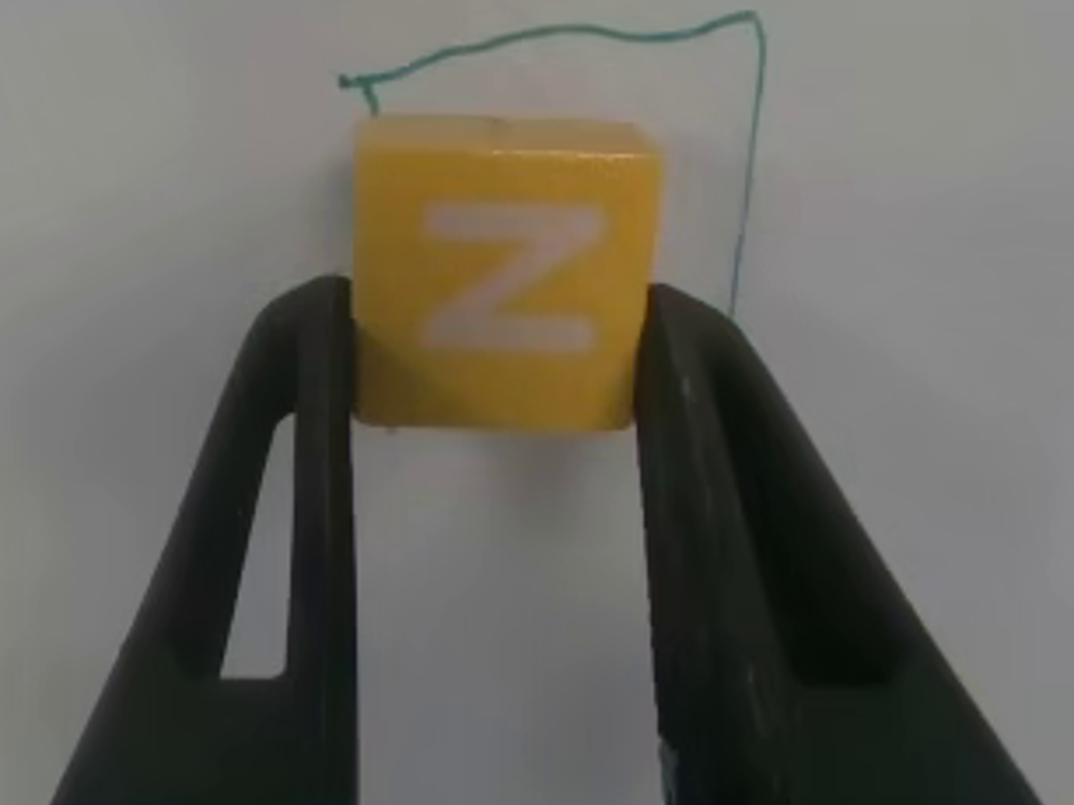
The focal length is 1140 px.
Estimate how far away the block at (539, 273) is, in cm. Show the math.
Actual size ≈ 3.0 cm
Edges: (355, 273), (648, 273)
Size in pixels = 648 − 355 = 293 px
Depth = focal length × actual size ÷ size in pixels = 1140 × 3.0 ÷ 293 = 11.7 cm
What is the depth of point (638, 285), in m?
0.12
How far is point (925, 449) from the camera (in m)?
0.16
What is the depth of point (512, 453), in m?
0.16
